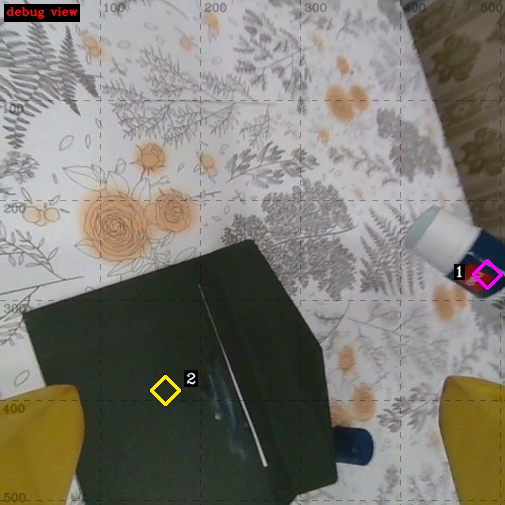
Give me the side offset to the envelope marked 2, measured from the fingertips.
left 5.1 centimetres
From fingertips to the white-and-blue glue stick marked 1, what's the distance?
around 12.5 centimetres
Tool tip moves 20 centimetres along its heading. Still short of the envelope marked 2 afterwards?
no
